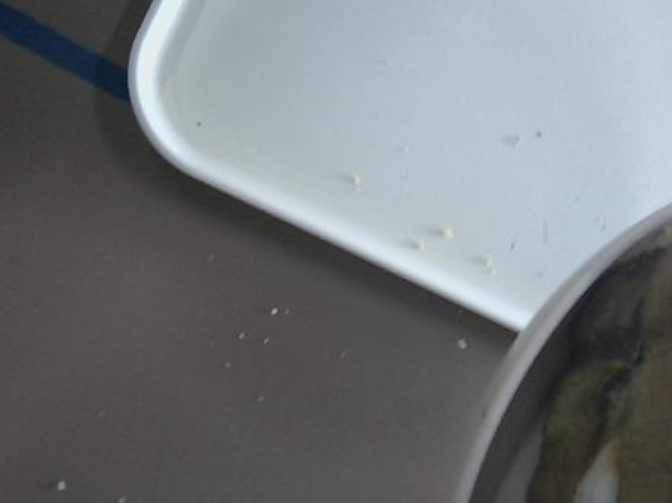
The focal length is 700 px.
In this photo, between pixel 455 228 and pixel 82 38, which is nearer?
pixel 82 38

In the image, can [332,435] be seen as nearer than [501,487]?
No

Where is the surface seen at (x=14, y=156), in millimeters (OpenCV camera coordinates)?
(-88, -26, 199)

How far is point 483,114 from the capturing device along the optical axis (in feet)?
0.77

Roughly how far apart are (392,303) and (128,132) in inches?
3.83

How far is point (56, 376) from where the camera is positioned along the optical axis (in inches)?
8.19

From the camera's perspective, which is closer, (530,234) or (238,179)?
(238,179)

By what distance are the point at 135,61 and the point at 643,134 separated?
0.18 m

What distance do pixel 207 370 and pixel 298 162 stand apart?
70mm

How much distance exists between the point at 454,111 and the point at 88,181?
0.12m

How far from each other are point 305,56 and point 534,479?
0.451ft

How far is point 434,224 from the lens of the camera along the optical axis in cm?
23.3

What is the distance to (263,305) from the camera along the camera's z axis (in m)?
0.22

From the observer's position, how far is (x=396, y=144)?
0.23 meters

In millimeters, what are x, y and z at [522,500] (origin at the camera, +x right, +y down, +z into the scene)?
(44, 59, 164)

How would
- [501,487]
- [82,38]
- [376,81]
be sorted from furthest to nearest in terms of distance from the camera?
1. [376,81]
2. [82,38]
3. [501,487]

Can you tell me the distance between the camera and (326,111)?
220 mm

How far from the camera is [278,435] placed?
228mm

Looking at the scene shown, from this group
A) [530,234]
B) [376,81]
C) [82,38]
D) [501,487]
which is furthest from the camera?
[530,234]

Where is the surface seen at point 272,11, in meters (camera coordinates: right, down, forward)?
(-0.019, -0.072, 0.213)

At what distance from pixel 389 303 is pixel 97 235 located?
92 millimetres

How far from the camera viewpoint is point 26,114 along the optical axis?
199 mm

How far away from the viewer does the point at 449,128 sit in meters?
0.23
